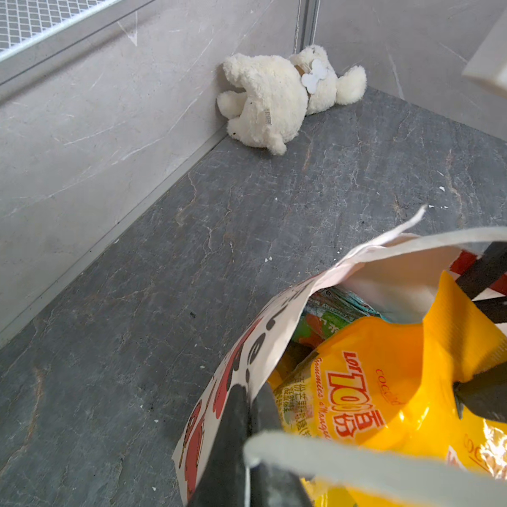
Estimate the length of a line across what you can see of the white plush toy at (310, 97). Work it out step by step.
Real span: about 28.7 cm
Edge pixels: (218, 108), (364, 92)
Apparent span = sqrt((364 - 218)^2 + (108 - 92)^2) = 147 px
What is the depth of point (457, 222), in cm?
45.6
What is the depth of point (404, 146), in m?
0.538
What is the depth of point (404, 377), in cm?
11.1
